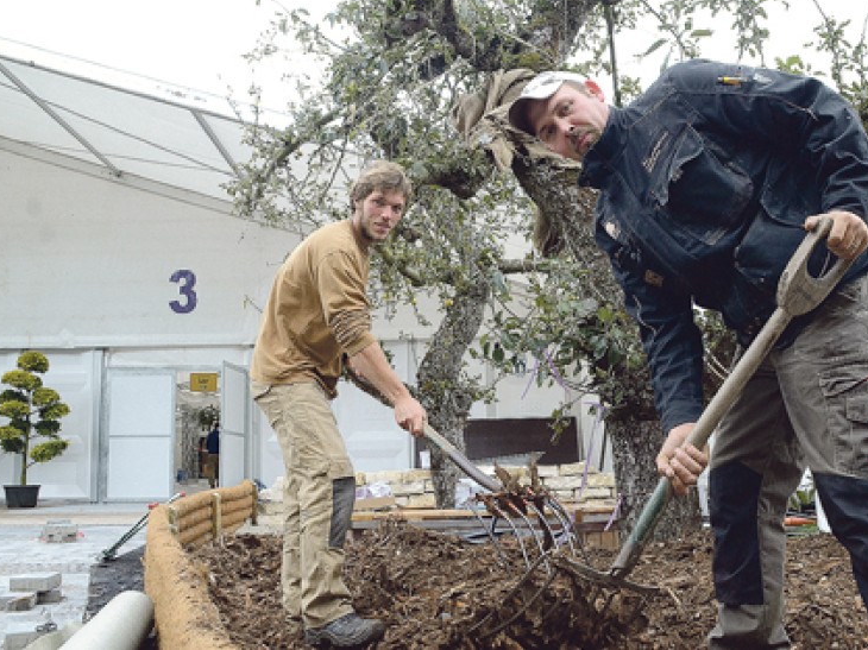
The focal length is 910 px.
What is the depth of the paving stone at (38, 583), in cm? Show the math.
Opposite edges: (8, 584), (61, 581)
True size: about 27.7 cm
Apparent size = sqrt((61 - 8)^2 + (584 - 581)^2) = 53 px
Distance = focal length * true size / apparent size = 910 * 27.7 / 53 = 475.6 cm
